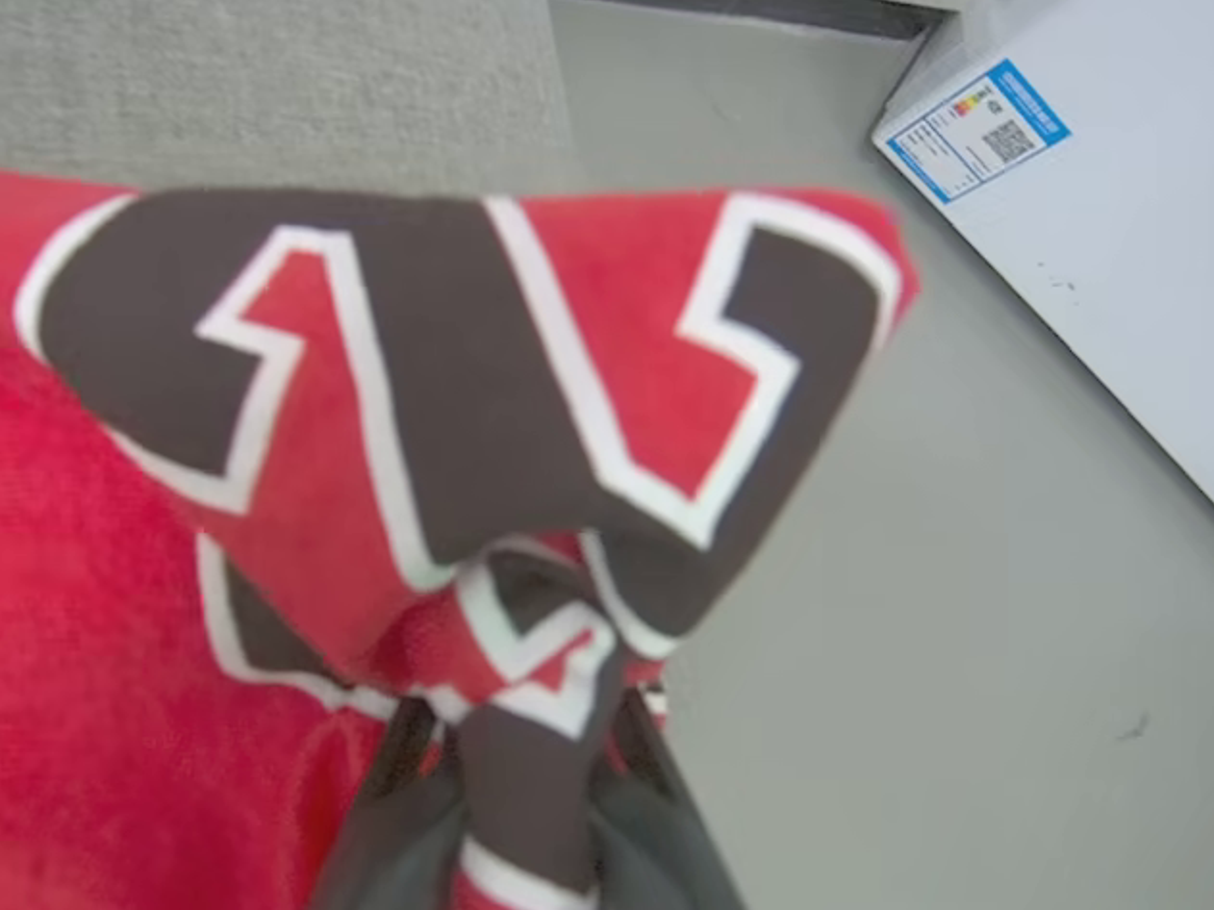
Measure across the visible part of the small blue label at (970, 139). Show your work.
True size ≈ 10.7 cm
Edges: (914, 176), (1039, 96)
Size in pixels = √((1039 − 914)² + (176 − 96)²) = 148 px
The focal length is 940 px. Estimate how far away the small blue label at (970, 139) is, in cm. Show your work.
Depth = focal length × true size / size in pixels = 940 × 10.7 / 148 = 68.0 cm
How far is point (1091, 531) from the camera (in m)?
0.852
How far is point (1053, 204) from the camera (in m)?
0.732
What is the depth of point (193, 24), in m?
0.188
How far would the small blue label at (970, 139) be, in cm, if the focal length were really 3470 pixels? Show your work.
Depth = focal length × true size / size in pixels = 3470 × 10.7 / 148 = 250.9 cm
